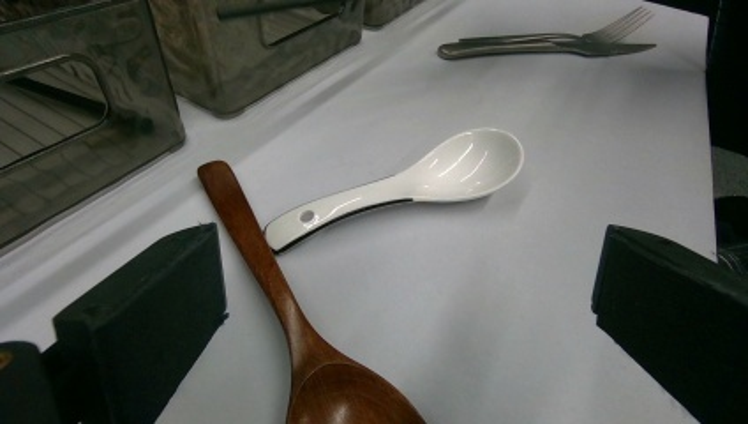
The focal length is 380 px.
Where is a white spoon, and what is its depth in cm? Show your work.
Pixel: (471, 165)
Opposite edges: (264, 233), (520, 148)
Apparent span = √((520 − 264)² + (233 − 148)²) = 270 px
True span ≈ 13.3 cm
Depth = focal length × true span / apparent span = 380 × 13.3 / 270 = 18.7 cm
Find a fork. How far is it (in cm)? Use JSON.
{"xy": [630, 22], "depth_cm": 40.1}
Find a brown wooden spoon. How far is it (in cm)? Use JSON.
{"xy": [341, 394], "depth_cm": 11.9}
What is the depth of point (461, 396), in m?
0.133
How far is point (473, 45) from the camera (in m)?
0.320
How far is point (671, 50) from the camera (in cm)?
36.4
